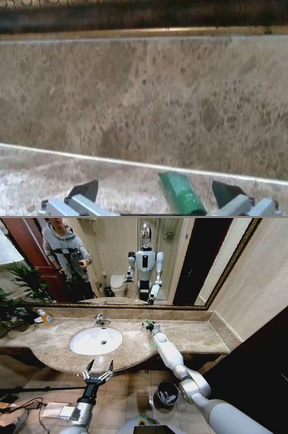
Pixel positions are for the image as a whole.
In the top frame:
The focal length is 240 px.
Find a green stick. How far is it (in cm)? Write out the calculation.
Pixel: (180, 193)
Edges: (167, 199), (192, 187)
Size in the image = √((192 - 167)² + (199 - 187)²) = 28 px
True size ≈ 2.9 cm
Depth = focal length × true size / size in the image = 240 × 2.9 / 28 = 24.9 cm
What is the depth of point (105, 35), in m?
0.291
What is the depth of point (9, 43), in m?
0.334
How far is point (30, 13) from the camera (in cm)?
30.5
